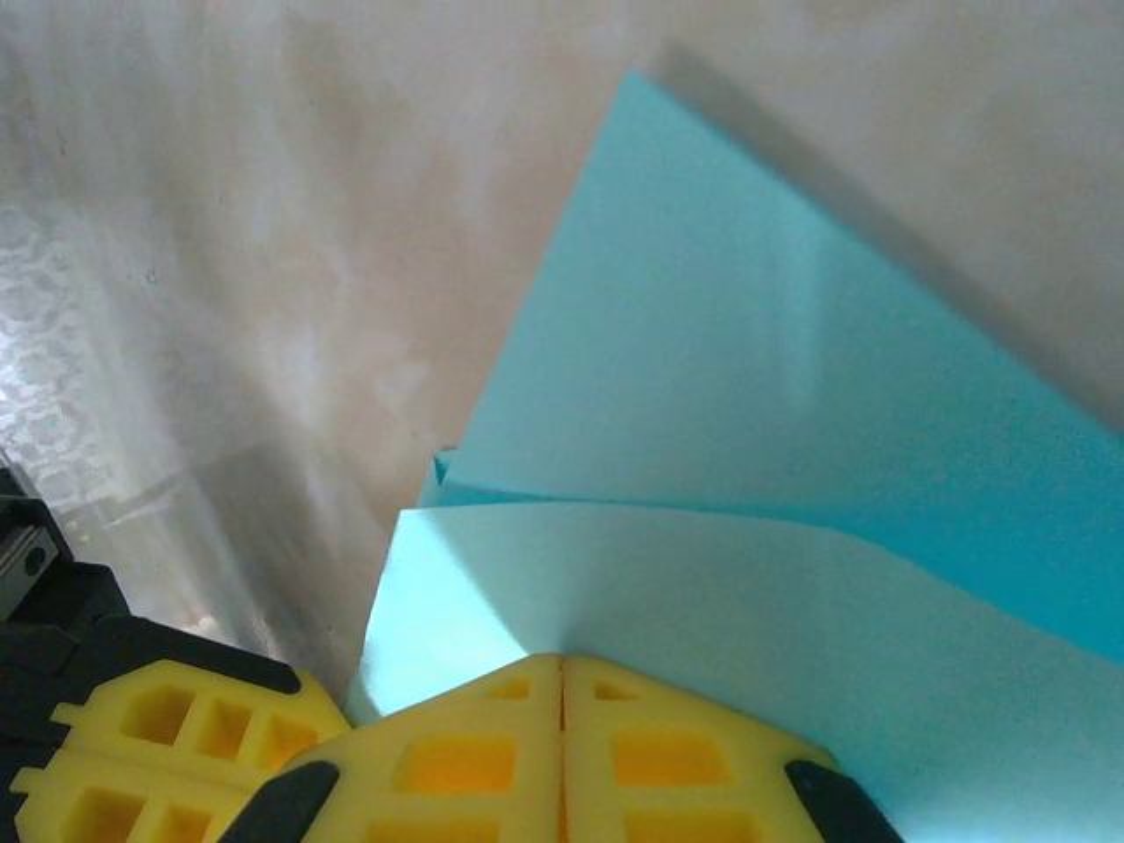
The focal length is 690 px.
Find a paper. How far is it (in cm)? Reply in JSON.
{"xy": [715, 352], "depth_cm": 6.7}
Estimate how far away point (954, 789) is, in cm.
6.1
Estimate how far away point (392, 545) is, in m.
0.111
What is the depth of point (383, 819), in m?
0.057
